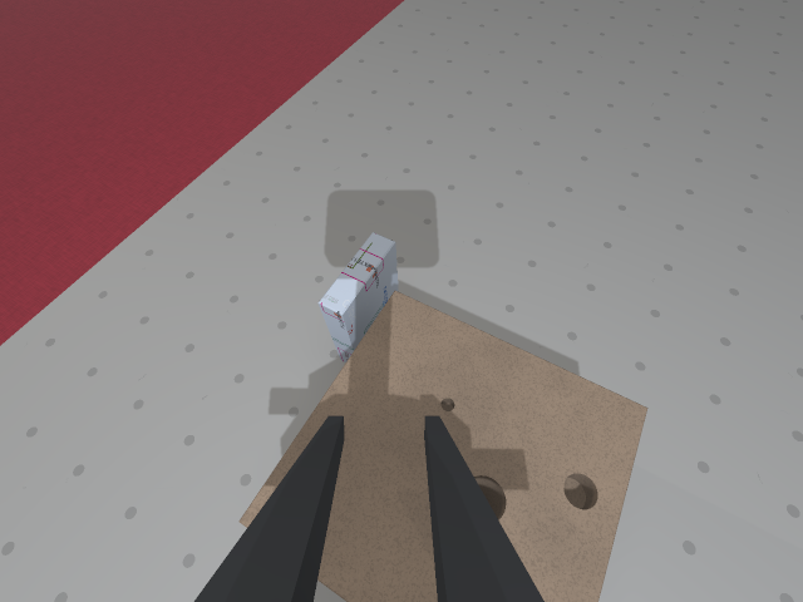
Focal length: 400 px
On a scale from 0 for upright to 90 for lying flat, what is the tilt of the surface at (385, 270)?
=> Roughly 0°
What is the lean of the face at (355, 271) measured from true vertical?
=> Roughly 90°
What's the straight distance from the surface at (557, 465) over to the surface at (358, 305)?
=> Roughly 12 cm
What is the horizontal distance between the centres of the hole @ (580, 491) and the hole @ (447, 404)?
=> Roughly 6 cm
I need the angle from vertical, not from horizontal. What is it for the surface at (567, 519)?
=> Roughly 90°
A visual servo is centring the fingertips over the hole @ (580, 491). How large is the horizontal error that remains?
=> Roughly 8 cm
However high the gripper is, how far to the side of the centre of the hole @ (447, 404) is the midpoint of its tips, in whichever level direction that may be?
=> Roughly 3 cm
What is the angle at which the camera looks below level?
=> Roughly 59°
